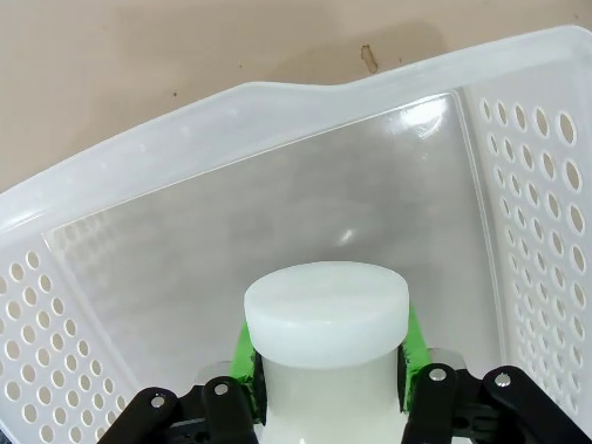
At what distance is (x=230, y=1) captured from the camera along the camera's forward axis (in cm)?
13.7

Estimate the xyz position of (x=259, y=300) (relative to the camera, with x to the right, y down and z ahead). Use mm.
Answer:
(-11, 24, 129)

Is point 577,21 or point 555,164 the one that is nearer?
point 555,164

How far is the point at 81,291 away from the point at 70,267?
1.2cm

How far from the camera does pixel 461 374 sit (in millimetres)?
108

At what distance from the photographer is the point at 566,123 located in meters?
0.08

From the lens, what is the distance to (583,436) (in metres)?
0.07

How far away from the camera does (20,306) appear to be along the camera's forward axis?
0.15m

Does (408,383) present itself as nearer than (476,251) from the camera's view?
Yes

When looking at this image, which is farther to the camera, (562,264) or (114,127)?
(114,127)

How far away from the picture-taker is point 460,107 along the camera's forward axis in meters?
0.14

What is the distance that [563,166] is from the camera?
0.09 m

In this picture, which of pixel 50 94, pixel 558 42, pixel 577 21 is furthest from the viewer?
pixel 50 94

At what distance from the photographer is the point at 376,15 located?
135mm

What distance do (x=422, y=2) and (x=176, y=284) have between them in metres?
0.15

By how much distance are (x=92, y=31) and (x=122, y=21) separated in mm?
14

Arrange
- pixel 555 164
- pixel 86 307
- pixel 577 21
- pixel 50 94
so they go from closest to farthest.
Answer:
pixel 555 164 → pixel 577 21 → pixel 50 94 → pixel 86 307

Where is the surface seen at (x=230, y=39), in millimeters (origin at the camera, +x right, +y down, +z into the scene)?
(-24, -65, 141)

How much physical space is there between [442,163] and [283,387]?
3.83 inches

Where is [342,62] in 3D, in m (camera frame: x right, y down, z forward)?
(0.016, -0.056, 0.142)

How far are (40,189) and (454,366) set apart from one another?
11.9 cm

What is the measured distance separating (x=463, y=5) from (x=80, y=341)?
21.5cm

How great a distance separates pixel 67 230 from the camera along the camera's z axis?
170 millimetres
